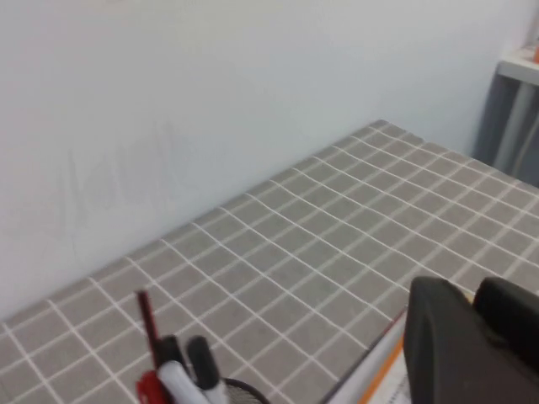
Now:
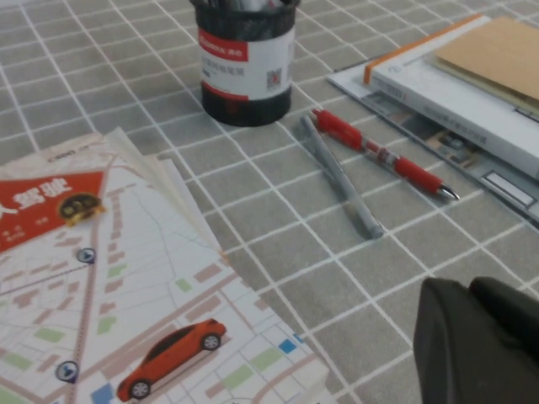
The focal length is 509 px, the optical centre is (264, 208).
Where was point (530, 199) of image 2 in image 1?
out of view
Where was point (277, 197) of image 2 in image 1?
out of view
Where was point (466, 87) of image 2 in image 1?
out of view
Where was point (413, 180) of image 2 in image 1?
out of view
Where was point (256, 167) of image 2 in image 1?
out of view
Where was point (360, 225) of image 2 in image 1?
out of view
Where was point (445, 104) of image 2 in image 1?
out of view
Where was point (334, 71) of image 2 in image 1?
out of view
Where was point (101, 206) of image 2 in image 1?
out of view
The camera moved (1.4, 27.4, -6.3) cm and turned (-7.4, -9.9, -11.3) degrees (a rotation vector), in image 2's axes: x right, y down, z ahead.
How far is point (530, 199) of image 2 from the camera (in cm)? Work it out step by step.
In image 1: out of view, so can't triangulate
Depth ~ 38.7 cm
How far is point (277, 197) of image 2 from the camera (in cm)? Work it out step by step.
In image 1: out of view, so can't triangulate
Depth ~ 38.5 cm
